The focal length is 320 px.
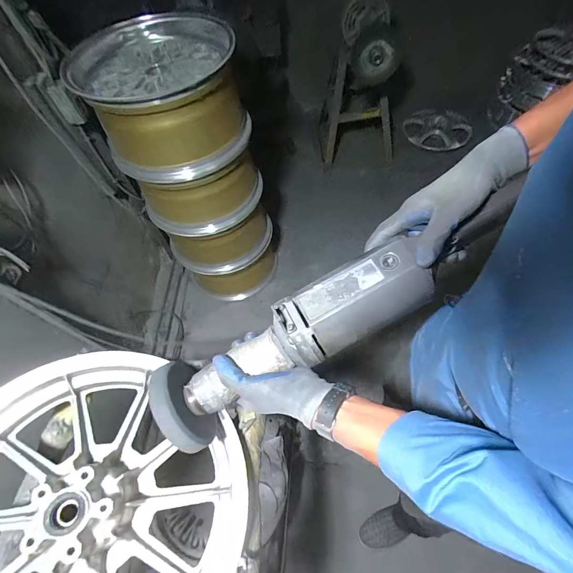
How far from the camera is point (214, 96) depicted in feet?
2.997

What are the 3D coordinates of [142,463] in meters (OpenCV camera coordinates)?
(-0.224, 0.278, 0.492)

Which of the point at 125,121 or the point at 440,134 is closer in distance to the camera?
the point at 125,121

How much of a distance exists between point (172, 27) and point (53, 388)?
44.86 inches

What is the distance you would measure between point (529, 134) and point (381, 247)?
192mm

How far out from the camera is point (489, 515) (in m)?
0.219

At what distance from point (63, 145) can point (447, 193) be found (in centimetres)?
120.4

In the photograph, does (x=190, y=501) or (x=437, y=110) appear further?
(x=437, y=110)

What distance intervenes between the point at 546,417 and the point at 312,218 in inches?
78.99

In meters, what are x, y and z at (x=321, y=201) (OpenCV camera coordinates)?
(0.241, -0.572, 2.161)

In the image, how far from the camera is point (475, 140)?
2.208m

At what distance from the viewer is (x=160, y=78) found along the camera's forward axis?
93.3 centimetres

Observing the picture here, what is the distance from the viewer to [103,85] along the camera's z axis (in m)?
0.953

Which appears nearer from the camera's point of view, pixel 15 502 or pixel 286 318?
pixel 286 318

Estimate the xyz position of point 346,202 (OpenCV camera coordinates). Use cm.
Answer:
(42.4, -58.4, 224.0)

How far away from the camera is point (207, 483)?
1.579ft

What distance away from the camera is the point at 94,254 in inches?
50.64

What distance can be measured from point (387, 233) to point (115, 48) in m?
1.114

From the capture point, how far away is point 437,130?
2234 mm

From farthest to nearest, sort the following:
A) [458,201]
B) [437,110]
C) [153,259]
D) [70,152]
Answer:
[437,110] > [153,259] > [70,152] > [458,201]

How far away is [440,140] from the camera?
222.4 cm

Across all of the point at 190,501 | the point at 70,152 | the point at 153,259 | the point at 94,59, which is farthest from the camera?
the point at 153,259

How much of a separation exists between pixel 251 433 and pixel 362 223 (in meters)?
2.039
